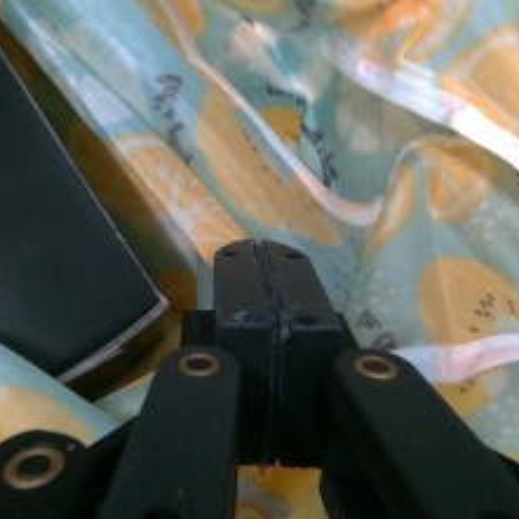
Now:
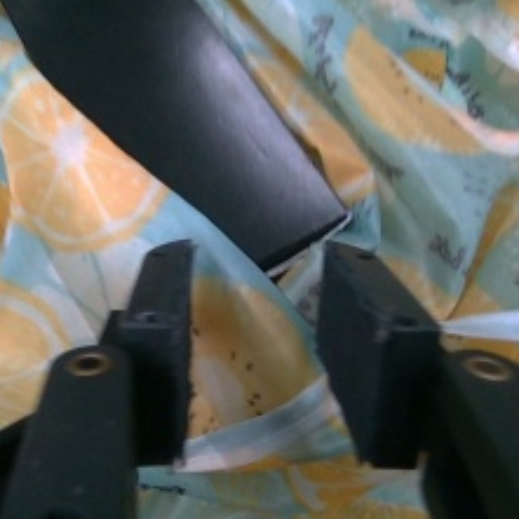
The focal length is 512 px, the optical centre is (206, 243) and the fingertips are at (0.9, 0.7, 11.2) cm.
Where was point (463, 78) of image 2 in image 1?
[318, 136]
